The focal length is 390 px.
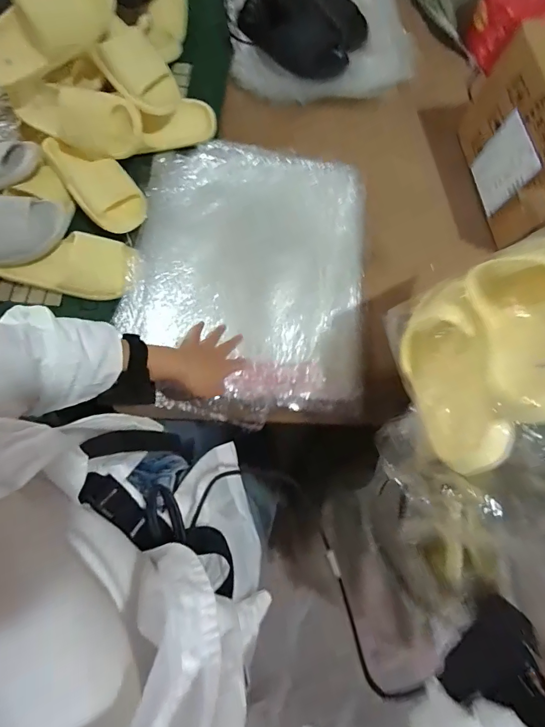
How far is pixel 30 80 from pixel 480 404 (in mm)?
813

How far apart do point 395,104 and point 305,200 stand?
0.321 meters

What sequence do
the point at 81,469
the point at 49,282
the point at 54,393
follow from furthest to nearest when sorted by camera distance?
the point at 49,282
the point at 54,393
the point at 81,469

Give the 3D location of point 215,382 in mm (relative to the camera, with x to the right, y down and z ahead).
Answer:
(-80, 20, 558)

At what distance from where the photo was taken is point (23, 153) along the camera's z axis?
0.619 meters

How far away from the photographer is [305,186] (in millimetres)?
660

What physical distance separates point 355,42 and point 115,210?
1.875 ft

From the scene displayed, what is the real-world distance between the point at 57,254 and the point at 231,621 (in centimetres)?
58.9

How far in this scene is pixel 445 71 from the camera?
2.297 feet

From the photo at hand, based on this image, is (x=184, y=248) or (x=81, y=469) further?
(x=184, y=248)

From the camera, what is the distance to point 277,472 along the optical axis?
3.715 feet

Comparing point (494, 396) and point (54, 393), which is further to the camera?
point (54, 393)

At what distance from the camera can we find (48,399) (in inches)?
15.89

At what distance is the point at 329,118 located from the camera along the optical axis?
0.753 meters

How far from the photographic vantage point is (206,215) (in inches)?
25.91

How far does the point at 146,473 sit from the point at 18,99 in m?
0.695

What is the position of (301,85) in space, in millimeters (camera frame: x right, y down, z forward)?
(56, -557, 695)

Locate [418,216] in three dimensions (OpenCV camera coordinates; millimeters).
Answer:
(371, -380, 945)

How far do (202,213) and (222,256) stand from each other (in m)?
0.086

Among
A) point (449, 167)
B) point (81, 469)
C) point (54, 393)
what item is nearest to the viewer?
point (81, 469)

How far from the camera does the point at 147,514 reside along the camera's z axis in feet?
1.208

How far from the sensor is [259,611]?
44.5 centimetres

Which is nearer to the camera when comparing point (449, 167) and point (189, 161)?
point (189, 161)
